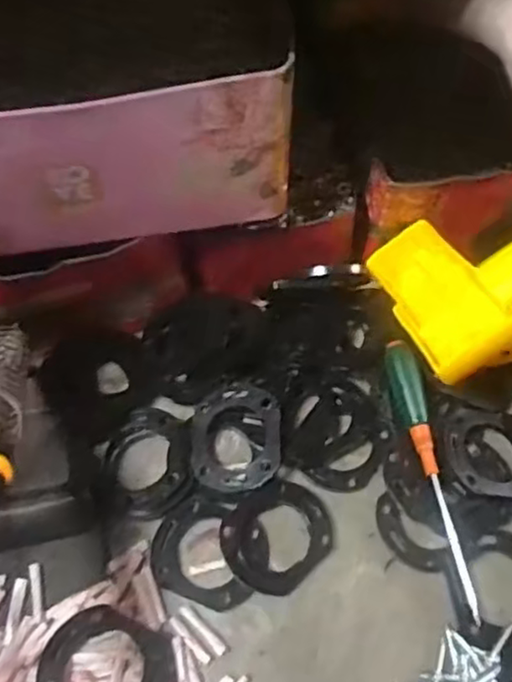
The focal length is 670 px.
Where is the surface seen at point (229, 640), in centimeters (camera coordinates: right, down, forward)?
(-1.3, 14.6, 32.9)

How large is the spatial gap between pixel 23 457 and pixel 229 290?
0.150 meters

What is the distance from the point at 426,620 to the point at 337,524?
0.065 m

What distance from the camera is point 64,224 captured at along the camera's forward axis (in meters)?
0.331

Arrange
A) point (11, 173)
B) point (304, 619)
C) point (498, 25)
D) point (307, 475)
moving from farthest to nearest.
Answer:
point (307, 475)
point (304, 619)
point (11, 173)
point (498, 25)

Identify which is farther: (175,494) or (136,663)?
(175,494)

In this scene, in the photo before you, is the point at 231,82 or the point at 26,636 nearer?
the point at 231,82

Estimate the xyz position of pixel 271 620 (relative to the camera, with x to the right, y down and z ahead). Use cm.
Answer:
(0.8, 13.9, 33.5)

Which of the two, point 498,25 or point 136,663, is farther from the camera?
point 136,663

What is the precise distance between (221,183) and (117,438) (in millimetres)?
151

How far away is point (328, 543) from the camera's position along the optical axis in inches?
13.86

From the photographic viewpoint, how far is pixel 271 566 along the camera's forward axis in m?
0.347

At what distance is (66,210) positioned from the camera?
0.325m

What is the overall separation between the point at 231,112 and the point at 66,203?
88mm

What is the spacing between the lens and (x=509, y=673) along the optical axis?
31.2cm

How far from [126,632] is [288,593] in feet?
0.267

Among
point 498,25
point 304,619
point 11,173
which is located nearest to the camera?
point 498,25

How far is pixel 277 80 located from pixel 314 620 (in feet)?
0.848

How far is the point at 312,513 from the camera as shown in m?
0.356

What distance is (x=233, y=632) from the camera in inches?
13.06

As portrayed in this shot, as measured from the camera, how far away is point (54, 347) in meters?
0.399

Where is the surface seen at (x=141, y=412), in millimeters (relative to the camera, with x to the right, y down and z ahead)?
(-64, 40, 381)

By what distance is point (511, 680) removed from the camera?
310 millimetres
